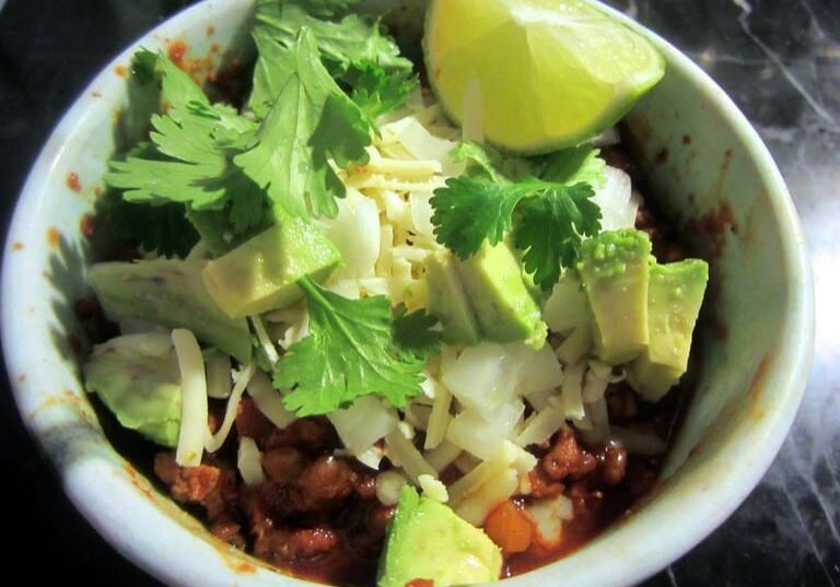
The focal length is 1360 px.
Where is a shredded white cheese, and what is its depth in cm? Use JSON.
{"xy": [190, 399], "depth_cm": 20.6}
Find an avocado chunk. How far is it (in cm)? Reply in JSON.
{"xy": [170, 301], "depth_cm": 21.3}
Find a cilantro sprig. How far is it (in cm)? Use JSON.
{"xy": [521, 207], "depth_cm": 21.6}
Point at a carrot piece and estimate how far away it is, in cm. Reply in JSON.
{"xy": [509, 528], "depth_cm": 21.0}
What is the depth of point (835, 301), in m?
0.280
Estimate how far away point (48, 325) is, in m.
0.207
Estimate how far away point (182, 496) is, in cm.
20.8
